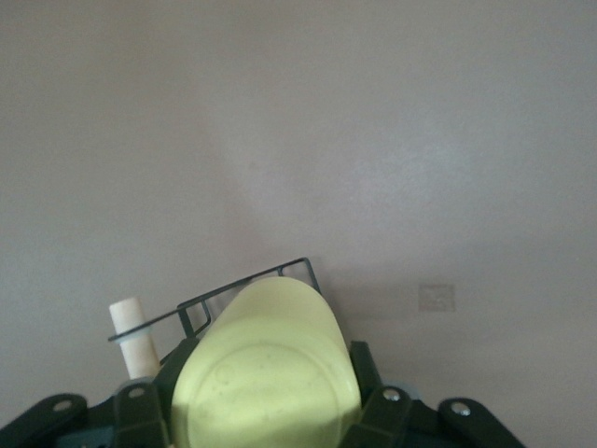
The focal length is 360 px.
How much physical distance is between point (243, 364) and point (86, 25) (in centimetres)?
41.5

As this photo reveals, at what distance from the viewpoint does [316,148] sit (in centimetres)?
32.9

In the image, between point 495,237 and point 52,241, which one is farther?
point 52,241

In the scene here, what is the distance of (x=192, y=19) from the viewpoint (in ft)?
1.154

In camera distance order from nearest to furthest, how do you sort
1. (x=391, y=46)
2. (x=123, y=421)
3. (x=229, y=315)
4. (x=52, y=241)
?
(x=123, y=421)
(x=229, y=315)
(x=391, y=46)
(x=52, y=241)

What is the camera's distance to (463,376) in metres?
0.304

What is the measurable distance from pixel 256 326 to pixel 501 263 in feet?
0.841

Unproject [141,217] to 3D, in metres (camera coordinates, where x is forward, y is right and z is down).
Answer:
(0.357, -0.158, -0.008)

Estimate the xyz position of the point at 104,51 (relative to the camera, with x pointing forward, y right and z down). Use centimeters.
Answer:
(36.8, -20.3, -17.9)

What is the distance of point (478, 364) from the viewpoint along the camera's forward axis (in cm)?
30.2

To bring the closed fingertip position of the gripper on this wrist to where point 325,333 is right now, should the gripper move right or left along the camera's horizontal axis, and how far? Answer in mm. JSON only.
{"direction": "right", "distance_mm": 19}

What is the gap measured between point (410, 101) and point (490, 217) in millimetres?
121

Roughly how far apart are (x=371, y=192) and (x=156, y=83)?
238 millimetres

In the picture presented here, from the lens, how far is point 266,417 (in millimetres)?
112

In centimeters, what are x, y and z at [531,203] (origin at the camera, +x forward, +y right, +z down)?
(29.7, 19.1, -1.9)

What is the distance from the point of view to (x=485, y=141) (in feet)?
0.999

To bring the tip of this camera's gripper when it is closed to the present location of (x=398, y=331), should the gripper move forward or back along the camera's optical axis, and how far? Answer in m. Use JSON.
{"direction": "forward", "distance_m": 0.150}

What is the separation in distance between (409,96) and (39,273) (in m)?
0.409

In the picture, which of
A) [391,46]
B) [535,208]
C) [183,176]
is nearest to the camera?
[535,208]

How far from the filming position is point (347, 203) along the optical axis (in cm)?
32.3

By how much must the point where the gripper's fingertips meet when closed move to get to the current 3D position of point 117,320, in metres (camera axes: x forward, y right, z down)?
(0.001, -0.074, -0.016)

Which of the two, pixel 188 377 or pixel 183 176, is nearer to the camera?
pixel 188 377

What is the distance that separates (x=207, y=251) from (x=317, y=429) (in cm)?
25.4

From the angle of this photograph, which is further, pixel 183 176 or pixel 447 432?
pixel 183 176

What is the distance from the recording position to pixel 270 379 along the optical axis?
0.113m

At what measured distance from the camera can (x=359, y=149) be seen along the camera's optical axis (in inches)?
12.69

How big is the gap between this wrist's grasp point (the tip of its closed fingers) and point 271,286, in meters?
0.035
